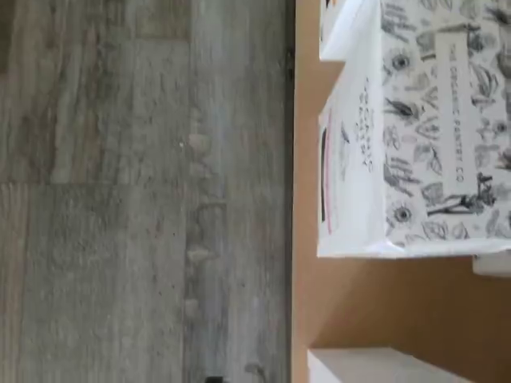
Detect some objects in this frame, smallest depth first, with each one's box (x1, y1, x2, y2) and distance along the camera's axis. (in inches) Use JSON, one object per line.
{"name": "white patterned box", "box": [318, 0, 511, 257], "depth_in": 8.4}
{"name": "white box", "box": [308, 348, 469, 383], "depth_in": 11.6}
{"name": "white box", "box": [319, 0, 378, 61], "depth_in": 14.0}

